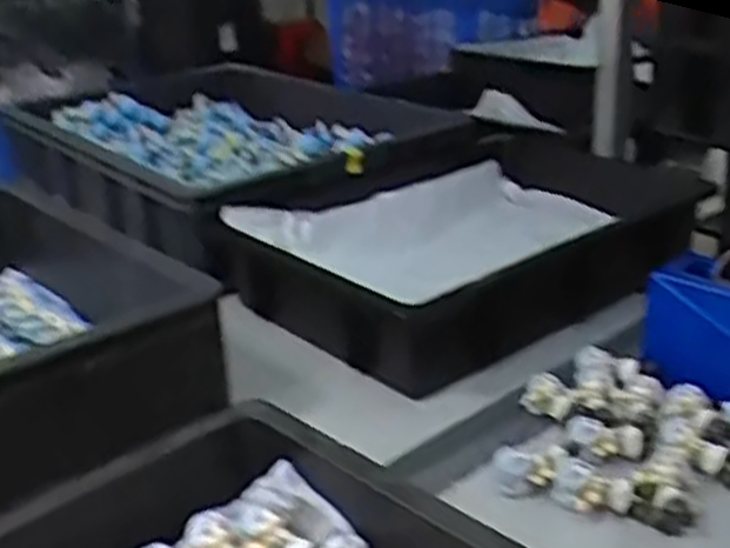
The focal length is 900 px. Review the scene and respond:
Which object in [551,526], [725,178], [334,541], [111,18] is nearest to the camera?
[334,541]

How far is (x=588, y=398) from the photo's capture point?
674 millimetres

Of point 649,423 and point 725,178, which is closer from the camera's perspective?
point 649,423

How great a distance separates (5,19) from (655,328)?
1943 millimetres

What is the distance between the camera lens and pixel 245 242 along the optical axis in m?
0.832

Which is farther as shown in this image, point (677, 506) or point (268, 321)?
point (268, 321)

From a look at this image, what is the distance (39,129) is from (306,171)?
1.286 feet

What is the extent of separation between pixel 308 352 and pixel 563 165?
33.2cm

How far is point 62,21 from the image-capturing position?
85.36 inches

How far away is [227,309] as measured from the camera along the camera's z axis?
2.962ft

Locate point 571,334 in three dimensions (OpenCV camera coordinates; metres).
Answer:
(0.176, 0.052, 0.763)

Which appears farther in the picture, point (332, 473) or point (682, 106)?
point (682, 106)

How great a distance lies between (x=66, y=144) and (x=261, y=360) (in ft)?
1.427

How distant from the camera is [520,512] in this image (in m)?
0.605

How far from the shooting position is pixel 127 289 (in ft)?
2.443

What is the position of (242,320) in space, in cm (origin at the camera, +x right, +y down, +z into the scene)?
(-11.8, 4.5, 88.1)

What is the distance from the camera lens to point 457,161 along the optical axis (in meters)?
1.062

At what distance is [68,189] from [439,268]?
1.714 feet

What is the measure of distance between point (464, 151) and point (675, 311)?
432 mm

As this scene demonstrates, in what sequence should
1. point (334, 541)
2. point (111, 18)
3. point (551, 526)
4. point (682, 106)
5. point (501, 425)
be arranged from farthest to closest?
point (111, 18) > point (682, 106) > point (501, 425) > point (551, 526) > point (334, 541)

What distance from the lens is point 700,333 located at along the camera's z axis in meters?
0.665

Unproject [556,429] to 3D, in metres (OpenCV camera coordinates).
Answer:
(0.142, 0.115, 0.663)

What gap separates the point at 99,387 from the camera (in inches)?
24.88
